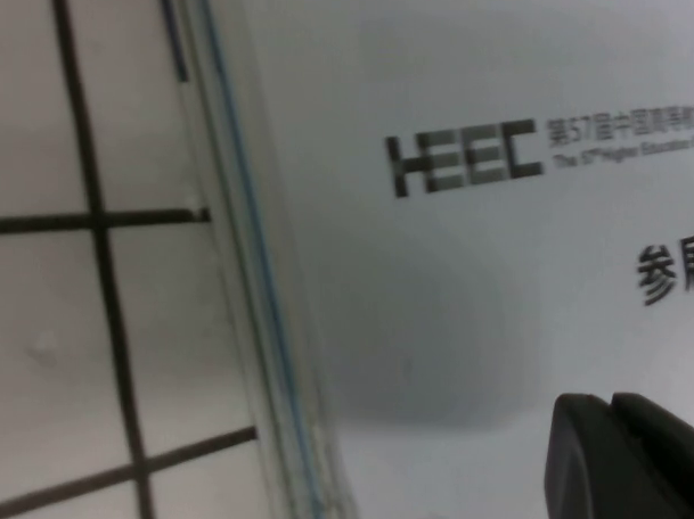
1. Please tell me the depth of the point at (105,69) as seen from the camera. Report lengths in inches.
5.0 inches.
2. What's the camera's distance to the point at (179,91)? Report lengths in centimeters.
13.4 centimeters.
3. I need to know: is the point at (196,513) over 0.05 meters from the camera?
Yes.
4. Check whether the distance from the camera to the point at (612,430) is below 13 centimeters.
Yes.
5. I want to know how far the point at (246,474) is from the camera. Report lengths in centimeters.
13.6 centimeters.
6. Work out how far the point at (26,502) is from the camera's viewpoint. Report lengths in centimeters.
11.0 centimeters.
